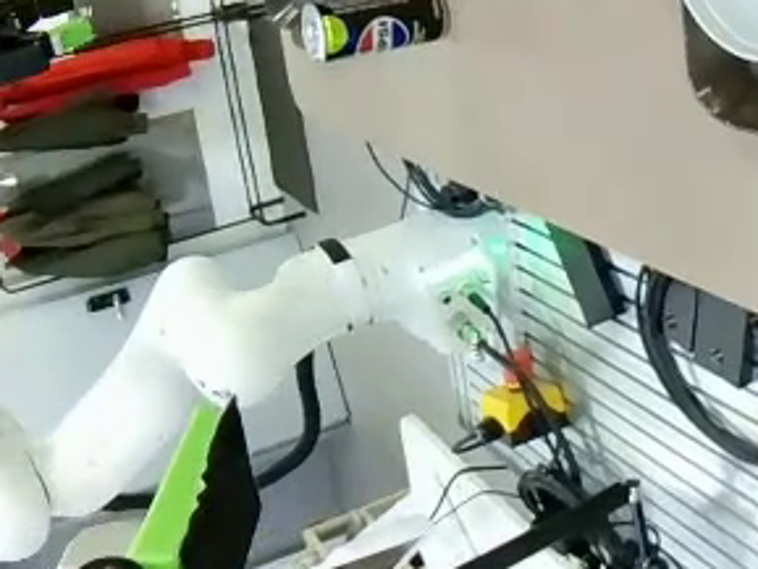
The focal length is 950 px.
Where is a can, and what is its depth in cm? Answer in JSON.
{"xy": [392, 19], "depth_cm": 78.0}
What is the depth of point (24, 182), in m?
3.918
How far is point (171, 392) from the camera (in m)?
0.975
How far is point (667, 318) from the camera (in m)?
0.852
